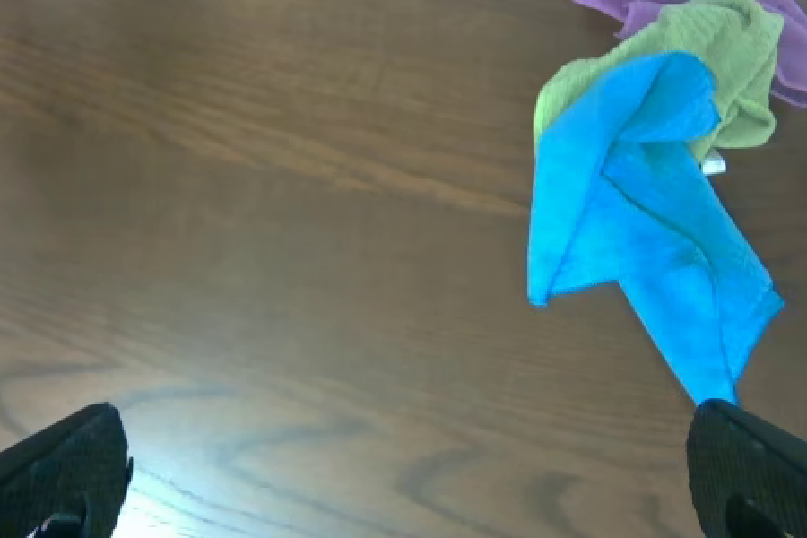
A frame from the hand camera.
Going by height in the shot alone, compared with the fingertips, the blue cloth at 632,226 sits higher.
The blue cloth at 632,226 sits 0.38 meters from the gripper's fingertips.
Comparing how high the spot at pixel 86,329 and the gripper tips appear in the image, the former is higher.
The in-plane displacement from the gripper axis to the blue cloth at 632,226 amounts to 0.17 meters right and 0.10 meters down.
